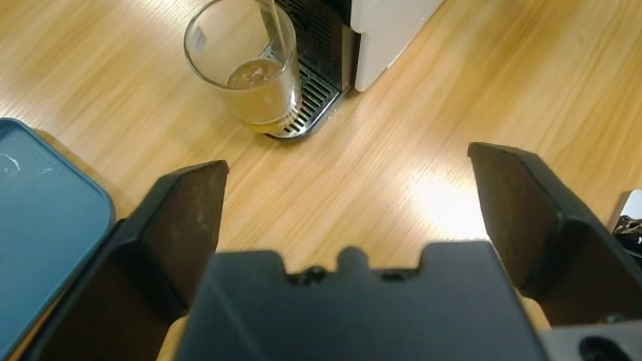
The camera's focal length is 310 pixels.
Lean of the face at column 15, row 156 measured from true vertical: 89°
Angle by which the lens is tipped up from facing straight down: 13°
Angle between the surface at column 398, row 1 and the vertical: 1°
